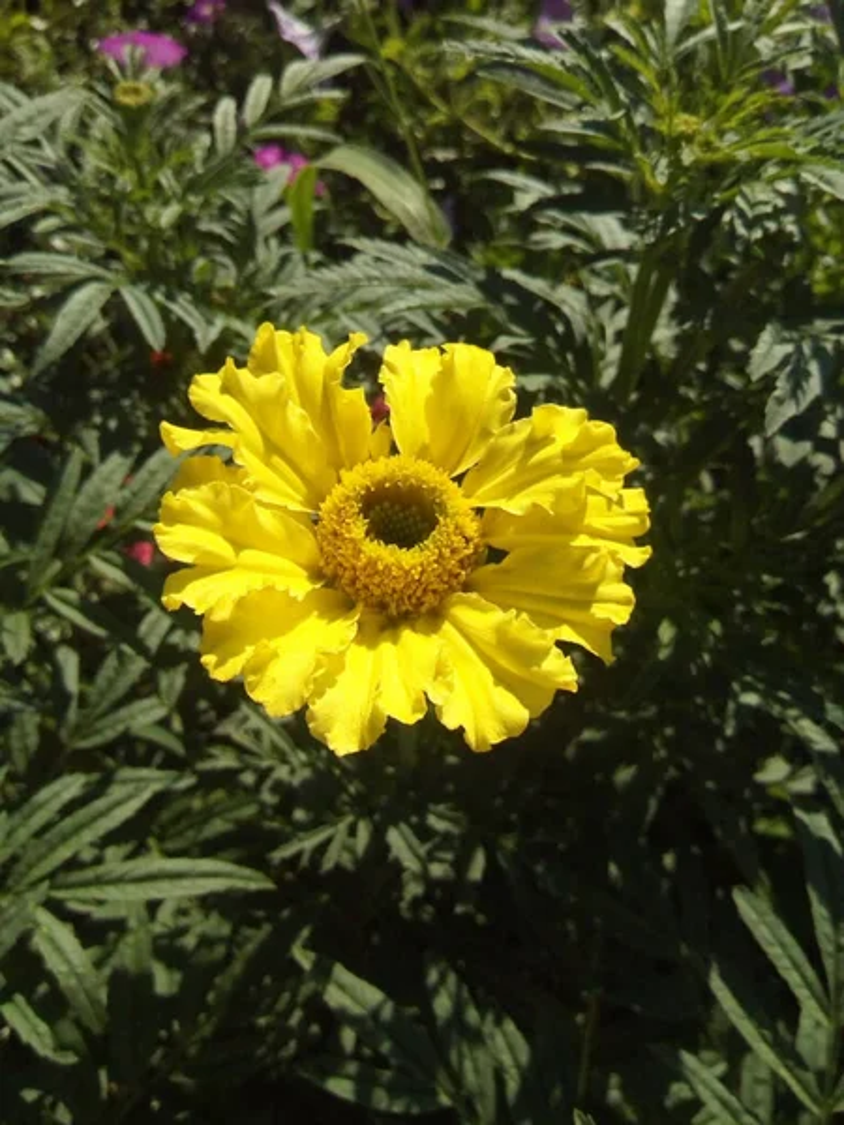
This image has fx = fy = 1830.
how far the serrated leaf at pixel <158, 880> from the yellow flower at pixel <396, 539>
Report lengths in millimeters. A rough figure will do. Approx. 64 mm.
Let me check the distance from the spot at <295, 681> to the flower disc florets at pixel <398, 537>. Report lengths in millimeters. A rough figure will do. Approx. 29 mm.
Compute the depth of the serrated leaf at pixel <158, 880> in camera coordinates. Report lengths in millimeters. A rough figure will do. Approx. 267 mm.
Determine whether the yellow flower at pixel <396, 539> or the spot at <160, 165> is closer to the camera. The yellow flower at pixel <396, 539>.
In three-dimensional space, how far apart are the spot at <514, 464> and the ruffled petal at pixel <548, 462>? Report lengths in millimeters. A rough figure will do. Approx. 5 mm.
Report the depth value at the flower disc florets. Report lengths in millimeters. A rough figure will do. Approx. 247 mm.
